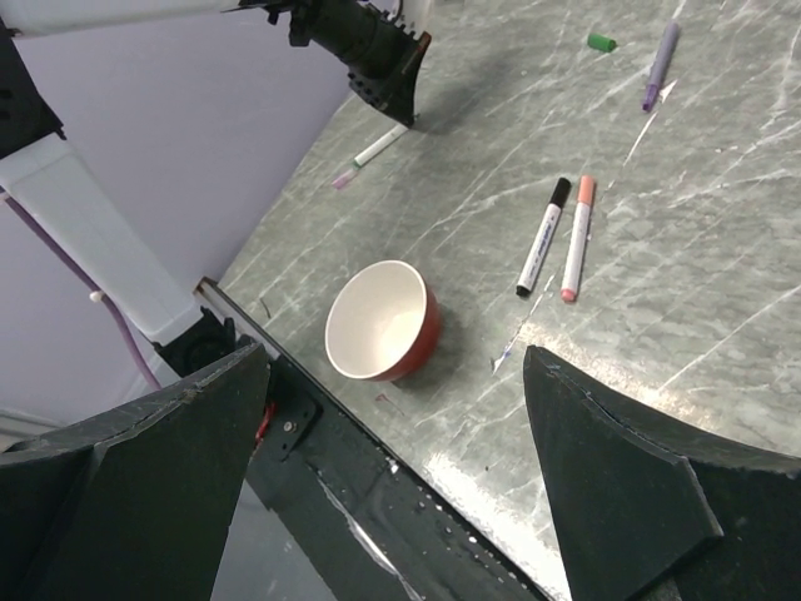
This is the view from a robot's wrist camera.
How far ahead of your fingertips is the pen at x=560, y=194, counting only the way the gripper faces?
11.4 in
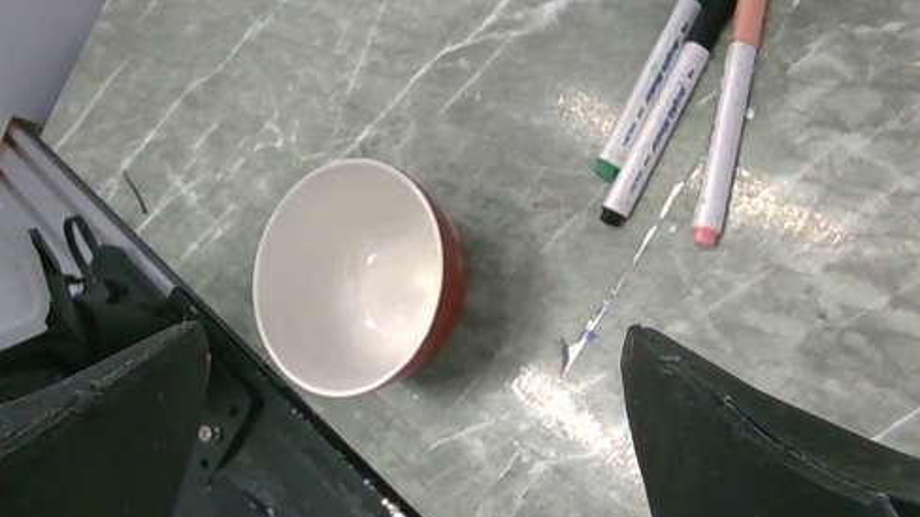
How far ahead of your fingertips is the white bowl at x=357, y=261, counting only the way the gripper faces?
7.0 in
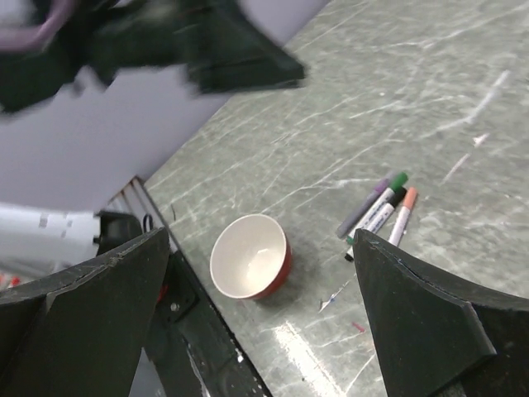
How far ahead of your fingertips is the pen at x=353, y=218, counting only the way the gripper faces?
7.3 in
